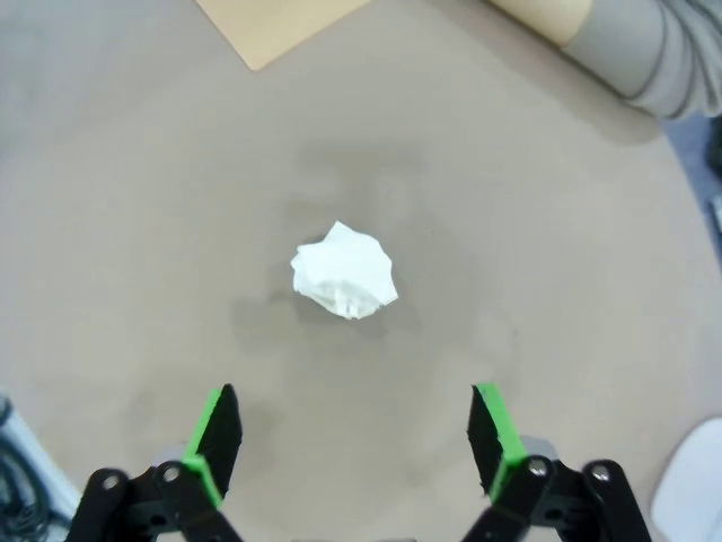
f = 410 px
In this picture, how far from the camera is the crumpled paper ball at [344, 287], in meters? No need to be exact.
Roughly 0.23 meters.
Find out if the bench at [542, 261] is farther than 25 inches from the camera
nope
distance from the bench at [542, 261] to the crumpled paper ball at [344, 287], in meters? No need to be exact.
Straight line: 0.14 meters.
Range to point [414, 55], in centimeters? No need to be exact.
24 centimeters or so.
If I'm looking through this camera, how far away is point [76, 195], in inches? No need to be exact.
10 inches, roughly.
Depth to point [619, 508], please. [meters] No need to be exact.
The camera is 0.07 meters from point [619, 508].
